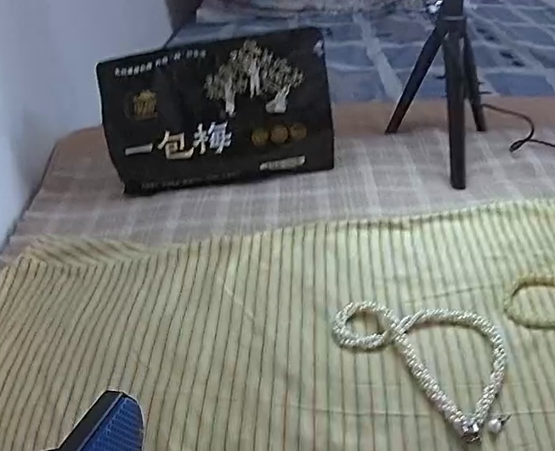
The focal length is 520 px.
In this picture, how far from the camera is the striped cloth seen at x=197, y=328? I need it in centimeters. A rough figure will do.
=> 39 centimeters
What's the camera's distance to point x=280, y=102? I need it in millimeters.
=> 525 millimeters
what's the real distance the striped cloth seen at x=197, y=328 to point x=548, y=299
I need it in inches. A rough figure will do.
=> 11 inches
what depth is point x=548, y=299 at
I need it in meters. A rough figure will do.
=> 0.37 meters
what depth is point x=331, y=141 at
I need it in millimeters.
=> 545 millimeters
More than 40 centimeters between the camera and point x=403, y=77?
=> Yes
